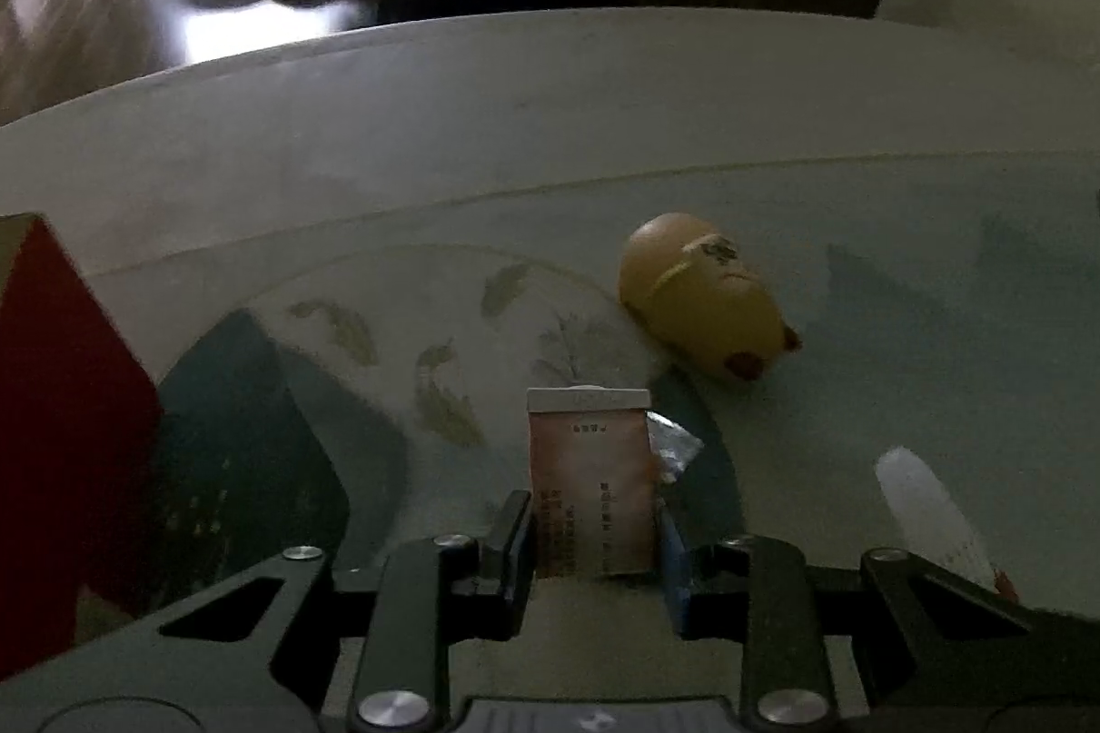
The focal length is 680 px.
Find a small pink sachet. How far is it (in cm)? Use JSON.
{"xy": [591, 495], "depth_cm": 15.1}
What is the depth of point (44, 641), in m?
0.130
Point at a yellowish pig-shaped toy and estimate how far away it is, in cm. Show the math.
Position in the image: (707, 309)
Opposite edges: (638, 228), (760, 375)
Apparent size = sqrt((760 - 638)^2 + (375 - 228)^2) = 191 px
Actual size: about 7.6 cm
Depth = focal length * actual size / apparent size = 680 * 7.6 / 191 = 27.1 cm
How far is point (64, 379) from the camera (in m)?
0.168
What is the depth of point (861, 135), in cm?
40.1
